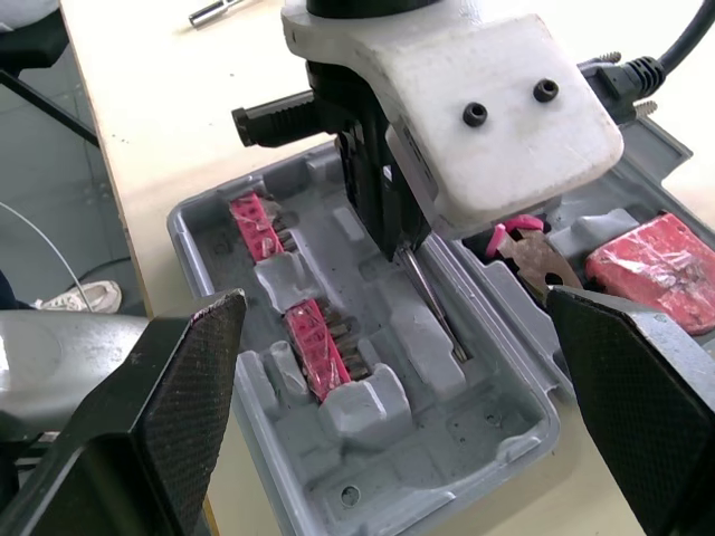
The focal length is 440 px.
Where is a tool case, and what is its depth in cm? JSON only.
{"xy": [403, 446], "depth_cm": 18.8}
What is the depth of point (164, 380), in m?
0.063
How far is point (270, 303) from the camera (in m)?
0.216
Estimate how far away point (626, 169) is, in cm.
24.3
